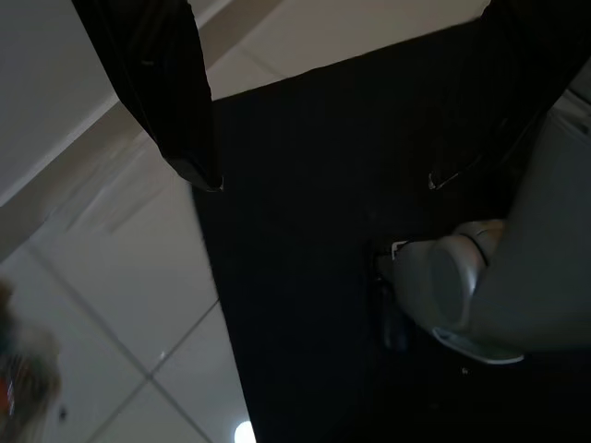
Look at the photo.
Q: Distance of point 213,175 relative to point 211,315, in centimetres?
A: 55.6
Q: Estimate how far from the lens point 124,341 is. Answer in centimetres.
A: 60.5
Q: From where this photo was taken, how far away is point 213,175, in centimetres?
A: 9.9
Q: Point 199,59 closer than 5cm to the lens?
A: No
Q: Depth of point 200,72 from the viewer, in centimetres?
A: 8.5
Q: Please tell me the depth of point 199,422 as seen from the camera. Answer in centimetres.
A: 58.8
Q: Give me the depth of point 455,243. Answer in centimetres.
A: 27.1
